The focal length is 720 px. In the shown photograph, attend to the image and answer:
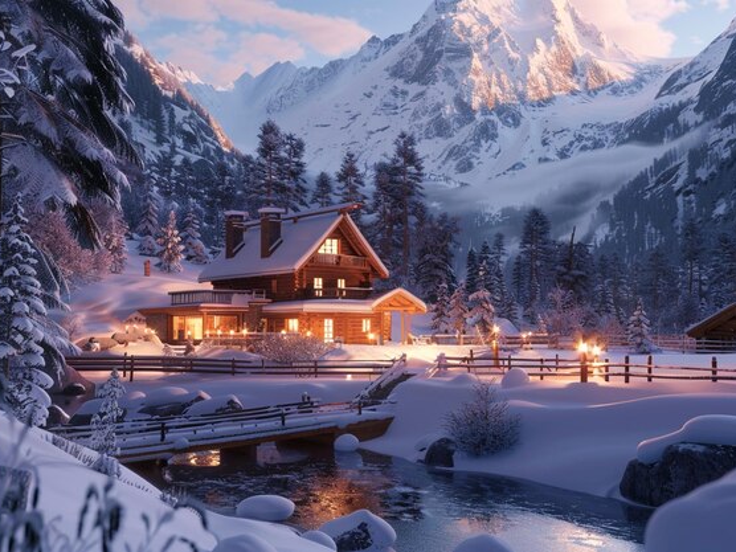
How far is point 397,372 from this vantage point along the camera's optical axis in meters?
31.8

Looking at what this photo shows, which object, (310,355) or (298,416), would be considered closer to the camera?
(298,416)

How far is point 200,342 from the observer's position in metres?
47.5

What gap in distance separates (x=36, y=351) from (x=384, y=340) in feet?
120

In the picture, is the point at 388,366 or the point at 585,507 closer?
the point at 585,507

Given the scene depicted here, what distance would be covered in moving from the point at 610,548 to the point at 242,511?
24.5 ft

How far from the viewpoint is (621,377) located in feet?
107

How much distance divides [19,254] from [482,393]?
15.1 meters

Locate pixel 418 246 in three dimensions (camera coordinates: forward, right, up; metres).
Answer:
(76.32, 5.36, 3.07)

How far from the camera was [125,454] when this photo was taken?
65.4 feet

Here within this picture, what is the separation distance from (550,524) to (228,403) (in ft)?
45.4

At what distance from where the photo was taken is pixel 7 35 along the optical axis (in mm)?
14507

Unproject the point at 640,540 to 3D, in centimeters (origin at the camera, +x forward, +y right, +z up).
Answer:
(1504, 560, -546)

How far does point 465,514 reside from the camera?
1690 centimetres

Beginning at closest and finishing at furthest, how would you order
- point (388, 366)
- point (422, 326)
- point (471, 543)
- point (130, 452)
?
point (471, 543) < point (130, 452) < point (388, 366) < point (422, 326)

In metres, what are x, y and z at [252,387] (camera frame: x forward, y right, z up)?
(30.59, -4.91, -4.71)

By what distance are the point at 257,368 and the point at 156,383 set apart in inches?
183

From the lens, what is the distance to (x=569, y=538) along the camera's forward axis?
15119 millimetres

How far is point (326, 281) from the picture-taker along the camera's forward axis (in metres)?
51.0

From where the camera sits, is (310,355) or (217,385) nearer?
(217,385)

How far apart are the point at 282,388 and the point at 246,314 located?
796 inches

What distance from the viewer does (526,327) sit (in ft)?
260

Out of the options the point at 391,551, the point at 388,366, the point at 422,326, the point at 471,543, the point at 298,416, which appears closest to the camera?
the point at 471,543
